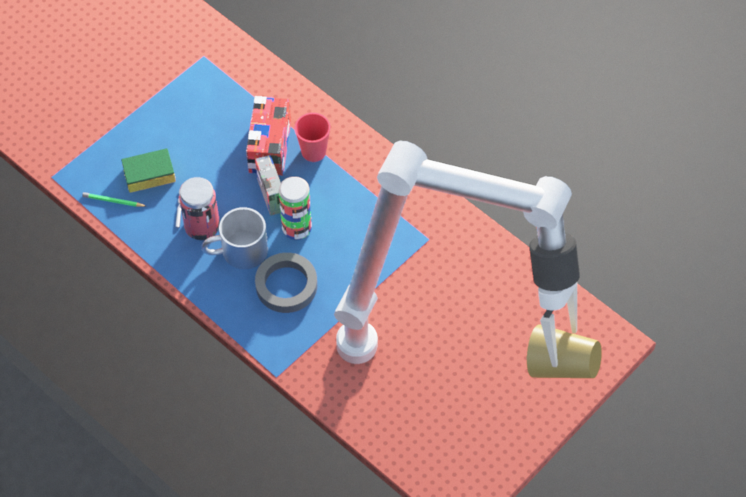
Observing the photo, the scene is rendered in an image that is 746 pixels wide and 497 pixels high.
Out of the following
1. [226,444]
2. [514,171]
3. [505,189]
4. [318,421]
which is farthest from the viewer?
[514,171]

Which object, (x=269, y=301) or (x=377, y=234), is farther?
(x=269, y=301)

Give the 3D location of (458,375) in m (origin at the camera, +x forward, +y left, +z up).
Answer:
(3.084, -0.147, -0.218)

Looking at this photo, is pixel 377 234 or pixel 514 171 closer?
pixel 377 234

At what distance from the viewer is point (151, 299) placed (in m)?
4.156

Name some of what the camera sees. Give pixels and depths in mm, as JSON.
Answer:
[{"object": "cup", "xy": [312, 135], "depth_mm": 3313}, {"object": "can", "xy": [295, 208], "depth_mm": 3126}]

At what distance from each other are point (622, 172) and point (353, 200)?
124.2cm

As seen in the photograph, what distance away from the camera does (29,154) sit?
3.323 m

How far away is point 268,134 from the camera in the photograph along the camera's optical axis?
3.253m

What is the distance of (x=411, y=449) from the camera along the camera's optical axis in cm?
301.4

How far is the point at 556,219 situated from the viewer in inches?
103.34

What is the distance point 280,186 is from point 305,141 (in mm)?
150

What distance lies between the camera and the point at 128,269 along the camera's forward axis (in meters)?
4.198

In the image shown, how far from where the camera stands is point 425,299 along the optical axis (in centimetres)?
316.1

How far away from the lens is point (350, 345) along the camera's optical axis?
3074 millimetres

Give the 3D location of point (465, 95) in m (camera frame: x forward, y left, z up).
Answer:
(4.447, -0.230, 0.380)

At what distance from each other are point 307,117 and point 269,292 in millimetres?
347

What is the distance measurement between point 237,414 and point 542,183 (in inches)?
60.65
